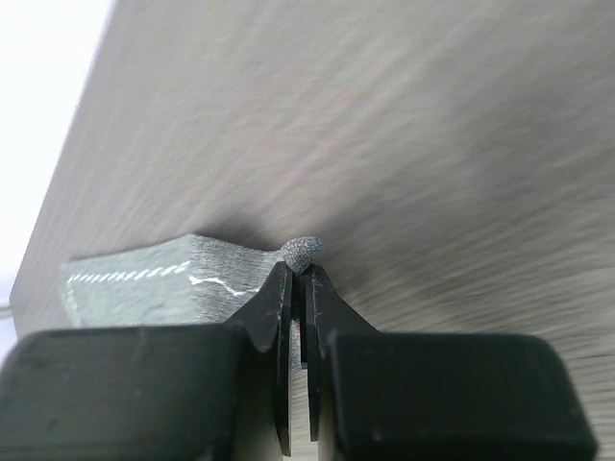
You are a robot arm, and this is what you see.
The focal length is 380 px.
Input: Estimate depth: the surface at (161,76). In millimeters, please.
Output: about 258 mm
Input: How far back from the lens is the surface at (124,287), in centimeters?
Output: about 33 cm
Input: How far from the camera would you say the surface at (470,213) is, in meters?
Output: about 0.13 m
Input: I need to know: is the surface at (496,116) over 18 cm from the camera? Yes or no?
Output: no
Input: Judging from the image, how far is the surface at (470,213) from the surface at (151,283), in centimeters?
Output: about 25 cm
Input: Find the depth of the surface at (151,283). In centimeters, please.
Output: about 30 cm
